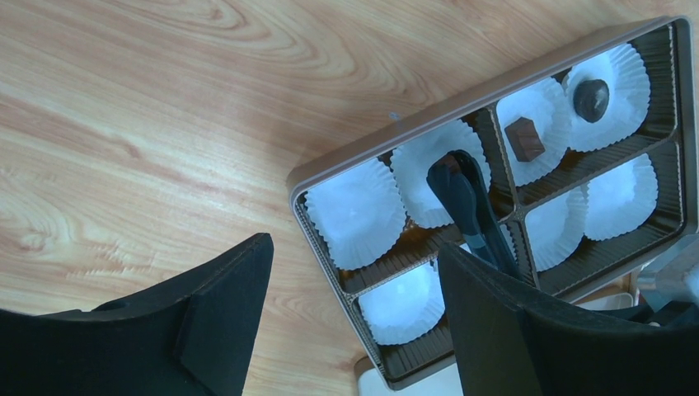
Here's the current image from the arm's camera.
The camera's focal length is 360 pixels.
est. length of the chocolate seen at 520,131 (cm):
3.8
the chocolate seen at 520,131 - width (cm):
2.4
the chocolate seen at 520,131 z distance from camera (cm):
30.0
